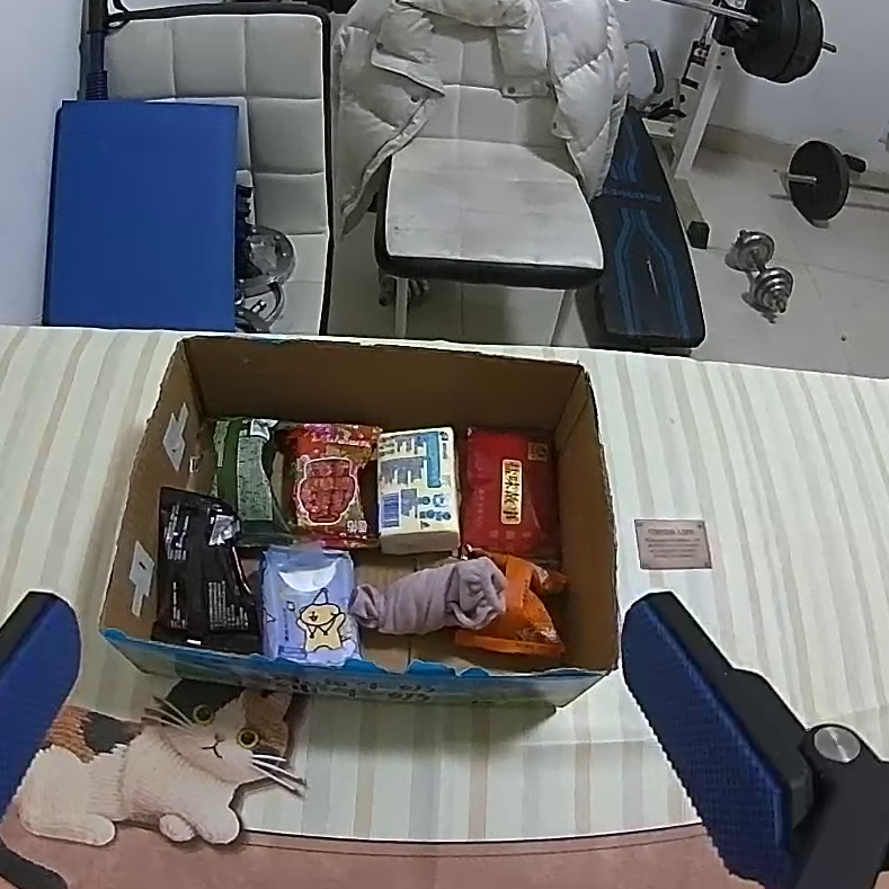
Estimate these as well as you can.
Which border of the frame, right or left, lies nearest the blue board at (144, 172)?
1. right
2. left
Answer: 2
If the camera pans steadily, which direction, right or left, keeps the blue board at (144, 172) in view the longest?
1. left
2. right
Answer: 1
